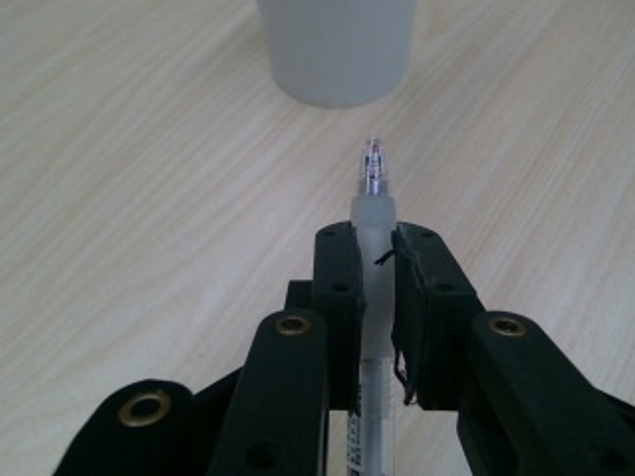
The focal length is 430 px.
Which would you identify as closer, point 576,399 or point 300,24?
point 576,399

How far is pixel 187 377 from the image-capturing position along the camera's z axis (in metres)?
0.177

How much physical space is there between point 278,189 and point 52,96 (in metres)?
0.161

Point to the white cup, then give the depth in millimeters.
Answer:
(340, 48), 208 millimeters

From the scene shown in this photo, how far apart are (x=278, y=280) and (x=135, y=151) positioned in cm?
11.4

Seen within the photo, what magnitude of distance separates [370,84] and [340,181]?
5.8 cm

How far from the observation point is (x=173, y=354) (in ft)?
0.599

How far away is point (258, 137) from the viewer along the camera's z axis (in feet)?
0.775

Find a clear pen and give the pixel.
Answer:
(374, 211)

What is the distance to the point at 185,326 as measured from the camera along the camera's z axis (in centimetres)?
18.8

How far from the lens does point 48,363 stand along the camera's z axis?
185 millimetres

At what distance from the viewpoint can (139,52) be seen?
28.0 cm

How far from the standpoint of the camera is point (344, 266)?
0.287 ft

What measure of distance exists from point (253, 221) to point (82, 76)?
160 mm

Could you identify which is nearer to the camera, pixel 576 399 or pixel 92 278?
pixel 576 399

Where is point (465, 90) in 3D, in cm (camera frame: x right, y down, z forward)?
(8.4, -8.4, 24.2)

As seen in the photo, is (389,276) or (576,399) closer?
(576,399)

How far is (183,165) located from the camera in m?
0.231

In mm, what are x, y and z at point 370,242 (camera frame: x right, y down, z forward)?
(13, 1, 102)
